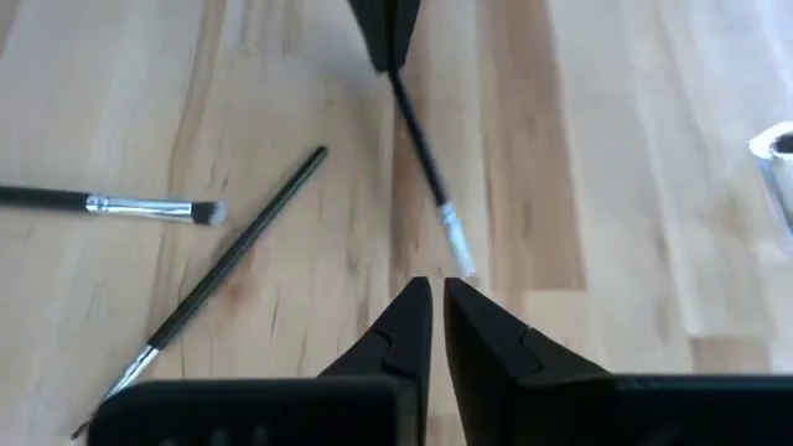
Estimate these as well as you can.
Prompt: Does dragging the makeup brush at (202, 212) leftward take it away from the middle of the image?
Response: yes

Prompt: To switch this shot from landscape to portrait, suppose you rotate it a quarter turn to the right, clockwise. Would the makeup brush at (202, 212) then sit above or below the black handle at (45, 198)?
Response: below

